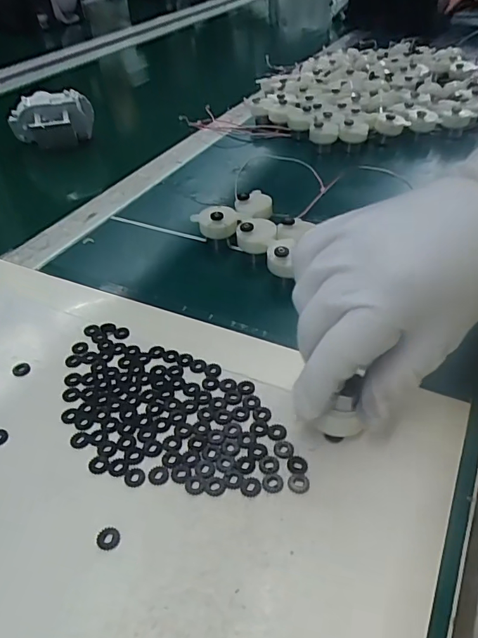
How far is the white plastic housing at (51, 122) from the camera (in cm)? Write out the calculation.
Edges: (7, 120), (94, 120)
Actual span: about 10.4 cm
Span in the image = 94 - 7 = 87 px
Focal length: about 470 px
Depth = focal length * actual span / span in the image = 470 * 10.4 / 87 = 56.2 cm
